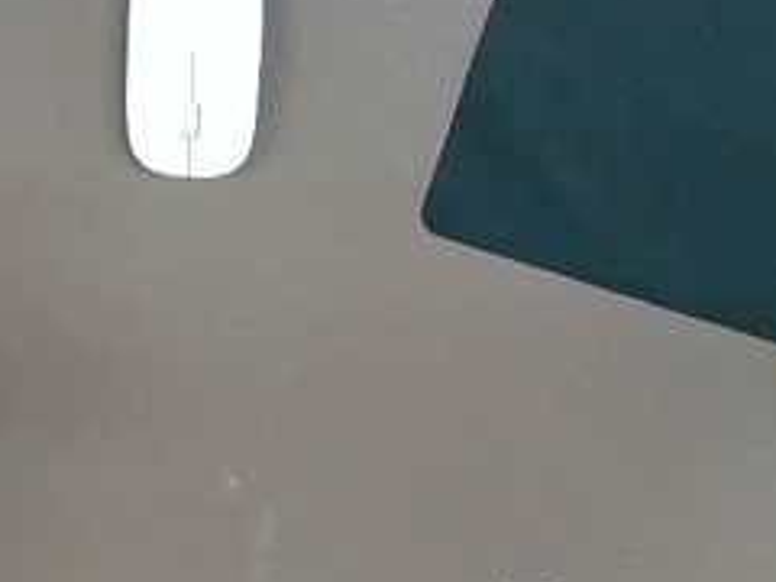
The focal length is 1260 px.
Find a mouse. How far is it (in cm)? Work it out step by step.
Location: (192, 24)
Edges: (127, 48), (260, 48)
Apparent span = 260 - 127 = 133 px
Real span ≈ 5.8 cm
Distance = focal length * real span / apparent span = 1260 * 5.8 / 133 = 54.9 cm
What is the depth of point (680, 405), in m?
0.585
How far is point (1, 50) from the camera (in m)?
0.565
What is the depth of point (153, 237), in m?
0.576
